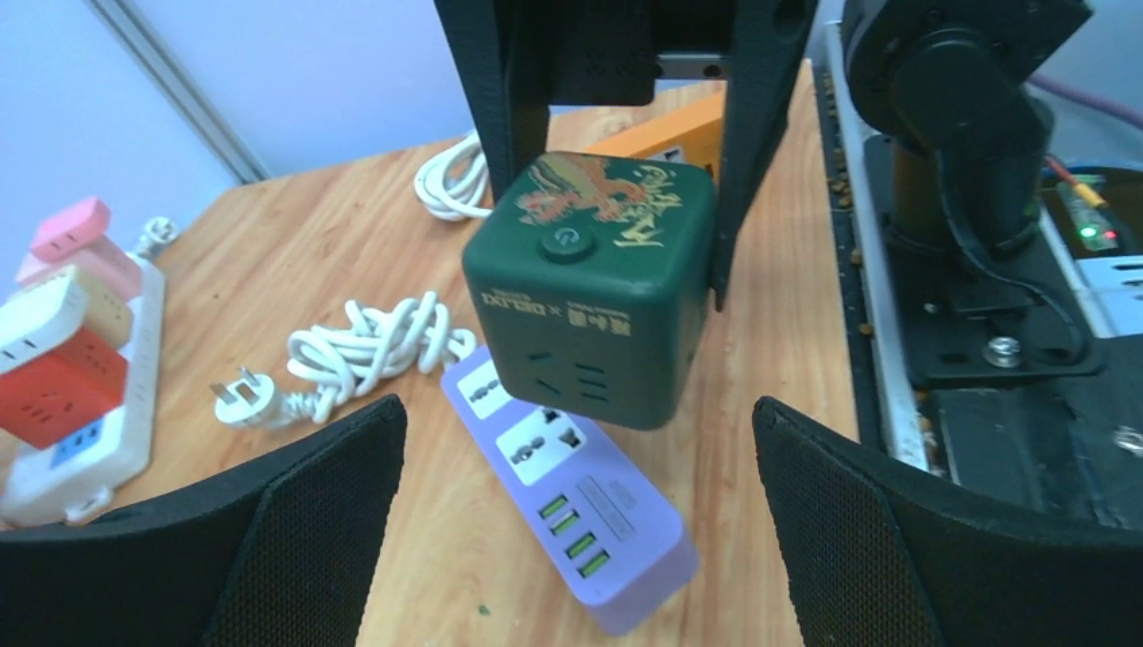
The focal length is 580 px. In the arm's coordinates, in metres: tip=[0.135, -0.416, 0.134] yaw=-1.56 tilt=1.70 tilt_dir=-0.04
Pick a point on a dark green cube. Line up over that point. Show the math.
Dark green cube: pixel (589, 248)
Spot straight below the gripper: (671, 569)
Gap right in the image: about 0.014 m (measured parallel to the ground, though from here the point appears left of the landing spot)
Gap up in the image: about 0.016 m
Image right, in the arm's axes = (cos(yaw), sin(yaw)) = (cos(-1.56), sin(-1.56)) = (0.011, -1.000)
Image up, in the arm's axes = (-sin(yaw), cos(yaw)) = (1.000, 0.011)
Move = gap right * image right + gap up * image up = 0.014 * (0.011, -1.000) + 0.016 * (1.000, 0.011) = (0.016, -0.014) m
New position = tip + move = (0.135, -0.416) + (0.016, -0.014) = (0.151, -0.430) m
Length of the move = sqrt(0.016^2 + (-0.014)^2) = 0.021 m
Lined up already (within 0.02 m)? 0.021 >= 0.02, so no
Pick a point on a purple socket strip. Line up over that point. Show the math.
Purple socket strip: pixel (608, 529)
Spot straight below the gripper: (671, 569)
Gap right in the image: about -0.021 m
Gap up in the image: about 0.015 m
Image right, in the arm's axes = (cos(yaw), sin(yaw)) = (cos(-1.56), sin(-1.56)) = (0.011, -1.000)
Image up, in the arm's axes = (-sin(yaw), cos(yaw)) = (1.000, 0.011)
Move = gap right * image right + gap up * image up = -0.021 * (0.011, -1.000) + 0.015 * (1.000, 0.011) = (0.015, 0.021) m
New position = tip + move = (0.135, -0.416) + (0.015, 0.021) = (0.150, -0.395) m
Length of the move = sqrt(0.015^2 + 0.021^2) = 0.026 m
Lined up already (within 0.02 m)? 0.026 >= 0.02, so no
